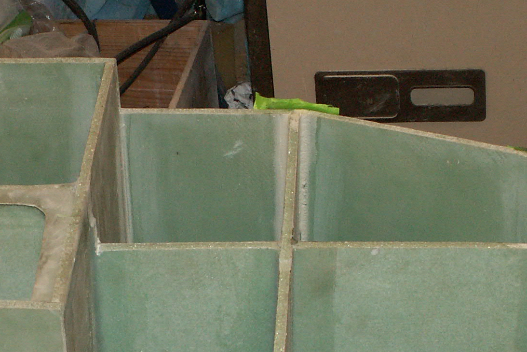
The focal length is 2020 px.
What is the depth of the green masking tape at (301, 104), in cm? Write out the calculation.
Edge pixels: (254, 101), (339, 110)
Real size ≈ 8.6 cm
Size in the image = sqrt((339 - 254)^2 + (110 - 101)^2) = 85 px
Distance from the camera = focal length * real size / size in the image = 2020 * 8.6 / 85 = 204.4 cm
